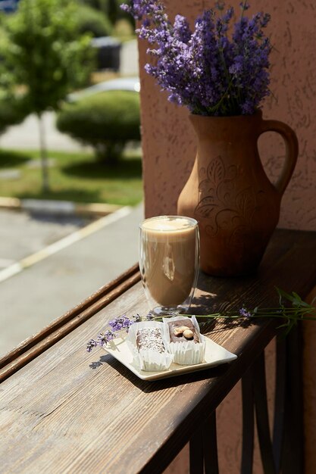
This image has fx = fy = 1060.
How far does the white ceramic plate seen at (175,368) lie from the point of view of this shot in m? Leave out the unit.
1.40
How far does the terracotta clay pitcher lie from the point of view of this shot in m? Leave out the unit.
1.64
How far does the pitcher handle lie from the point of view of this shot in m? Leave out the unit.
1.70
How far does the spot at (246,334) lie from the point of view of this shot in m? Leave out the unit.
1.50
